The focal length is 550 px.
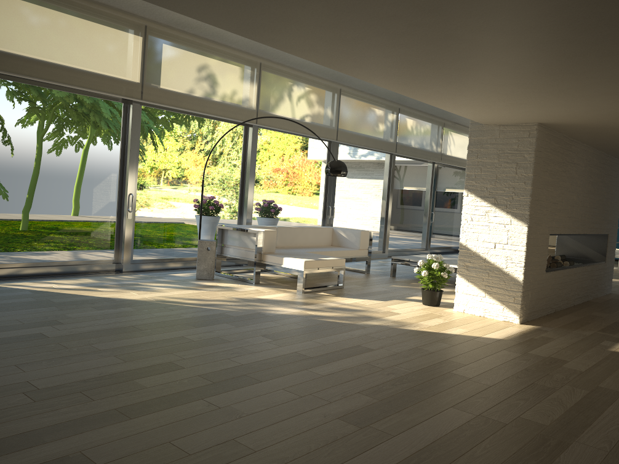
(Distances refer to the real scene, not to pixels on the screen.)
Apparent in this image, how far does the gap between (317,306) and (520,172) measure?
2.38m

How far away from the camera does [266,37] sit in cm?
304

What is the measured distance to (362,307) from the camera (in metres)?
5.58

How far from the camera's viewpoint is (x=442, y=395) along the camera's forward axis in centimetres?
314

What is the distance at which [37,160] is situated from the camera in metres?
5.89

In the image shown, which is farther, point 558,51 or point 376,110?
point 376,110

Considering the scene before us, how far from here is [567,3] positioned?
2249 mm

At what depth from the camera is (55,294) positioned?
5.13 m

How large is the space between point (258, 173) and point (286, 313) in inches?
139

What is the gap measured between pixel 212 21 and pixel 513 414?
2.61 meters

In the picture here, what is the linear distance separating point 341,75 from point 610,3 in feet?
21.7

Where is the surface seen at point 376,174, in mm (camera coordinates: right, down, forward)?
(1288, -1107, 10418)

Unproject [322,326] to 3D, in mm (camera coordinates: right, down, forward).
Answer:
(107, 797, 4634)

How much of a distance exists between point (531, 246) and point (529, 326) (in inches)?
30.7

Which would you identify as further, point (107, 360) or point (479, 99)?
point (479, 99)

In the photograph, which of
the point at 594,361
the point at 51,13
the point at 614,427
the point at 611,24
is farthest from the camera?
the point at 51,13

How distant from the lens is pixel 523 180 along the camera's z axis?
529 cm

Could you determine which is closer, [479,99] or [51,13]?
[479,99]

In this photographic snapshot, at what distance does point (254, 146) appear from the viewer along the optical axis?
7933mm

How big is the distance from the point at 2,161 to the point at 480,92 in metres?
4.73

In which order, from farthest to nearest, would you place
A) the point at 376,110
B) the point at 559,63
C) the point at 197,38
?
the point at 376,110 → the point at 197,38 → the point at 559,63

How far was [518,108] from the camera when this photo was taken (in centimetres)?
457

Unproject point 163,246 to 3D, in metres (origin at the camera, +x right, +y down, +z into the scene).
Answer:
(-1.89, 0.19, 7.09)
